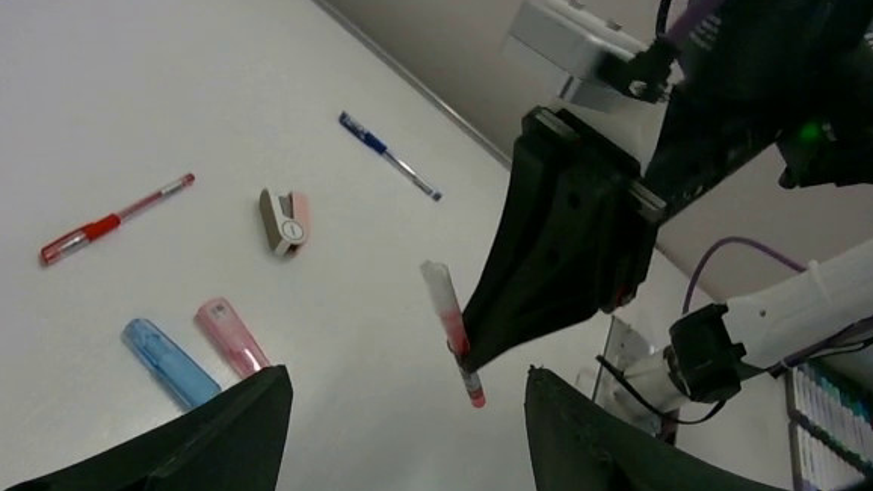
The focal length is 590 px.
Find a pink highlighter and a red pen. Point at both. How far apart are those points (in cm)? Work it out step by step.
Pink highlighter: at (216, 318), depth: about 47.0 cm
Red pen: at (95, 230), depth: about 45.6 cm
Offset across the image: about 11.3 cm
Depth offset = 47.0 - 45.6 = 1.4 cm
Total distance = sqrt(offset across the image^2 + depth offset^2) = sqrt(11.3^2 + 1.4^2) = 11.4 cm
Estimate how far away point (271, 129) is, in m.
0.615
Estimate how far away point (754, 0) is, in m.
0.228
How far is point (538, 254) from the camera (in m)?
0.283
